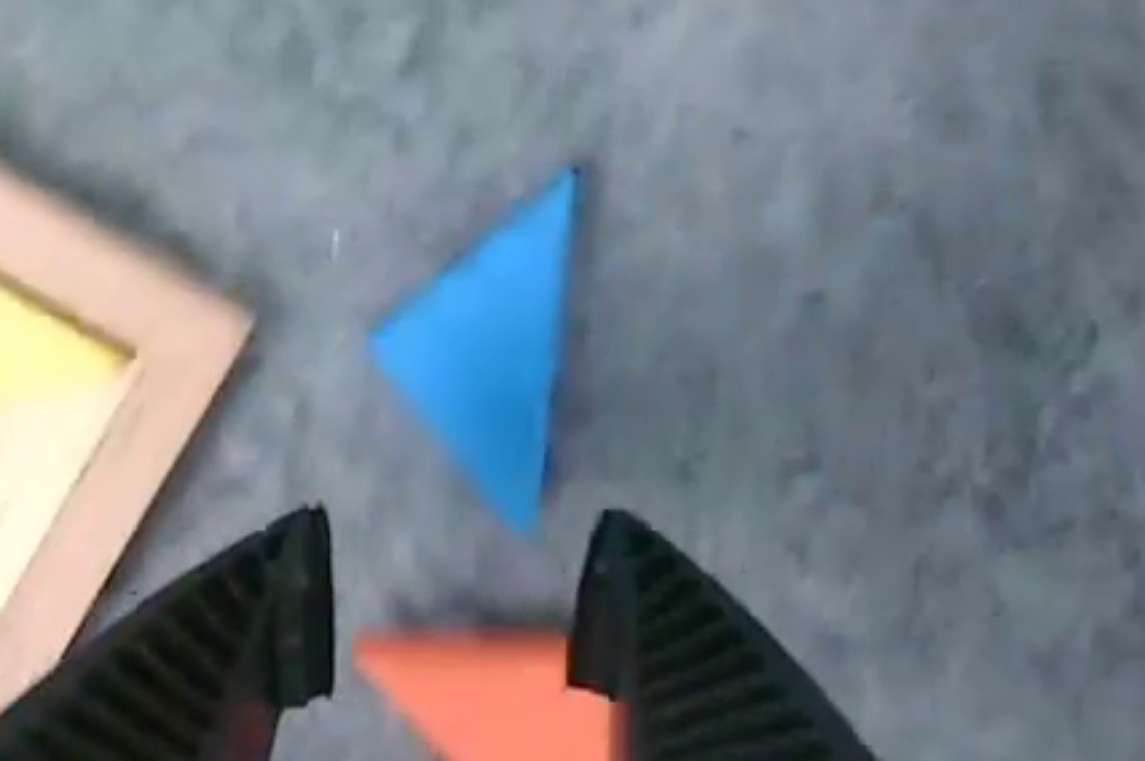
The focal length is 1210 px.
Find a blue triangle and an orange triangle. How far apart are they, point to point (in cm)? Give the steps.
Blue triangle: at (467, 347), depth ≈ 15.7 cm
Orange triangle: at (492, 706), depth ≈ 16.3 cm
Difference in the image plane ≈ 4.8 cm
Depth difference = 16.3 - 15.7 = 0.6 cm
Straight-line distance = sqrt(difference in the image plane^2 + depth difference^2) = sqrt(4.8^2 + 0.6^2) = 4.8 cm
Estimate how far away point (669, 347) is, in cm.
16.8
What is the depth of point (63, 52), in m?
0.156
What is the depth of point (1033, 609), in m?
0.179
